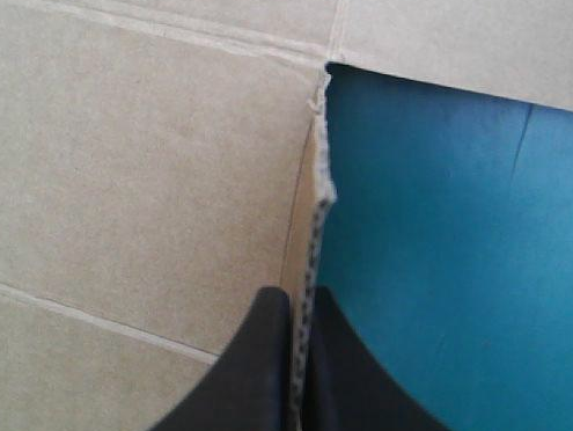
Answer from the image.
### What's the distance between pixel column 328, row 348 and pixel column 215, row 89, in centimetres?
11.6

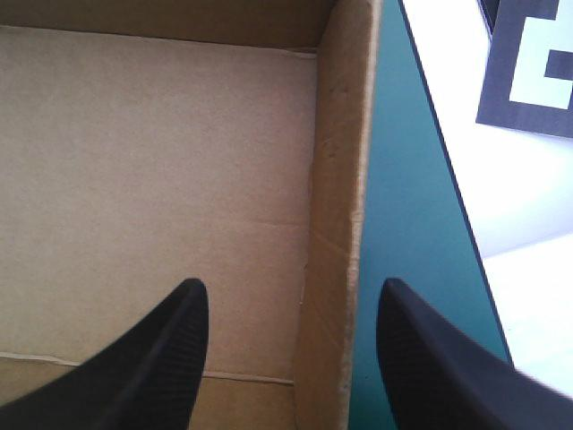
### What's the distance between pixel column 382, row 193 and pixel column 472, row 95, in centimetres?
7.6

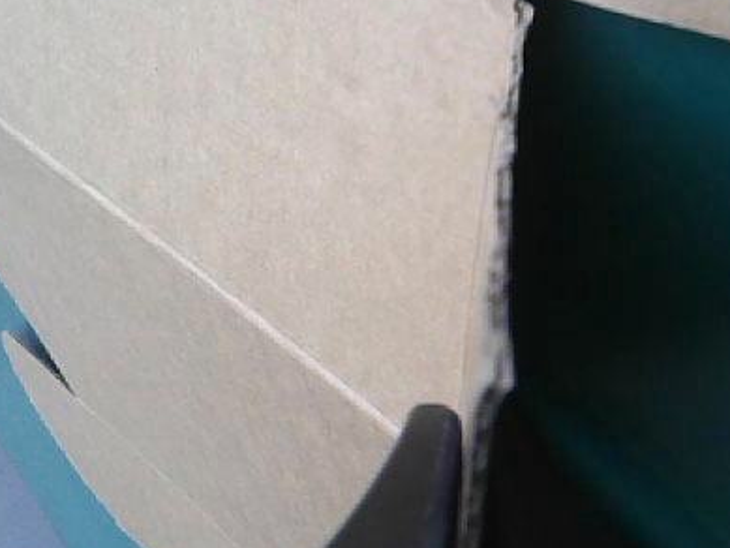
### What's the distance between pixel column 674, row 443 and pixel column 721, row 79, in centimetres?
6.9

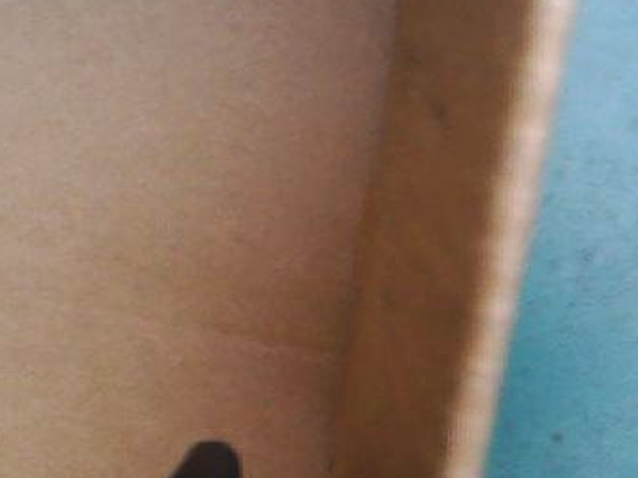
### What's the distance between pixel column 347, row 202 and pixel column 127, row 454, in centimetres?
7.0

